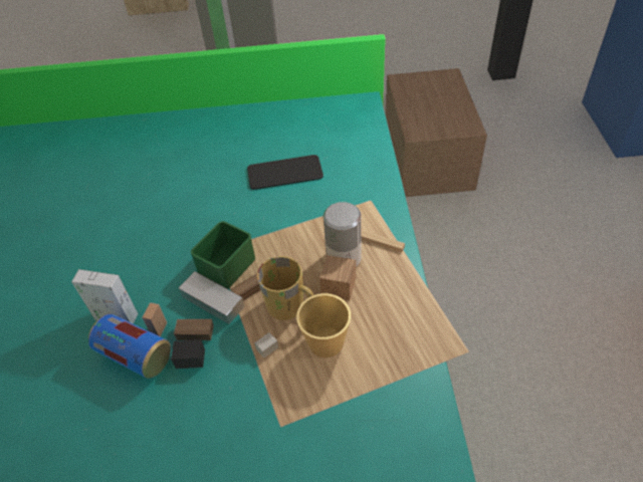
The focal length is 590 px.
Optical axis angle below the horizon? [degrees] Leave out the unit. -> 49
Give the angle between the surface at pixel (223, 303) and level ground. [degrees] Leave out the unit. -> 0
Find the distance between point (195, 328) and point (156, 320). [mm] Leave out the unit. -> 67
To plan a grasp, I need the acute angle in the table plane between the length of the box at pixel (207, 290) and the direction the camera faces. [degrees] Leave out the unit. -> 53
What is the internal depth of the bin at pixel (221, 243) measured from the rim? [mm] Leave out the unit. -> 60
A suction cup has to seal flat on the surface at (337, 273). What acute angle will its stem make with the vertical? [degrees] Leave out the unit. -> 0
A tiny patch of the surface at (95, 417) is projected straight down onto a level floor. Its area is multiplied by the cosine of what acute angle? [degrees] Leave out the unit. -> 0
